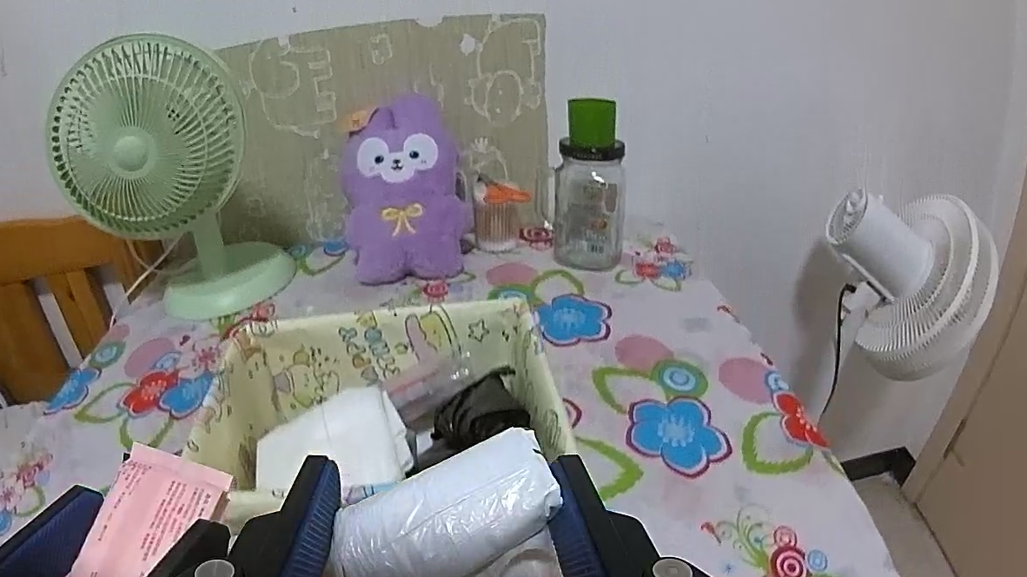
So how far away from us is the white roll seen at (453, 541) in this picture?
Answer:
About 4.1 inches
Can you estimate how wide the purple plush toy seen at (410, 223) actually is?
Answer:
About 4.9 inches
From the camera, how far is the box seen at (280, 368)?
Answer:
About 14.1 inches
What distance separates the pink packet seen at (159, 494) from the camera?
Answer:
About 5.0 inches
